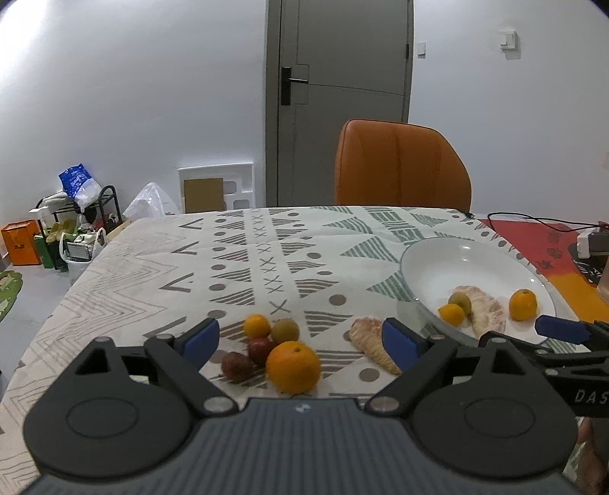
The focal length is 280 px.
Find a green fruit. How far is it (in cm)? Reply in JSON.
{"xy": [285, 329], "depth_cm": 23.5}
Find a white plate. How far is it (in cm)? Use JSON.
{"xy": [430, 259], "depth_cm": 33.3}
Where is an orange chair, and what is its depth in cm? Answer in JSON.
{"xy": [401, 163], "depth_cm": 77.8}
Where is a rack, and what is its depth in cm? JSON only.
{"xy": [72, 224], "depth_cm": 139.6}
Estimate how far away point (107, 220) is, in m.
1.459
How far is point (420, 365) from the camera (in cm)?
7.5
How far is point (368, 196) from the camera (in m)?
0.716
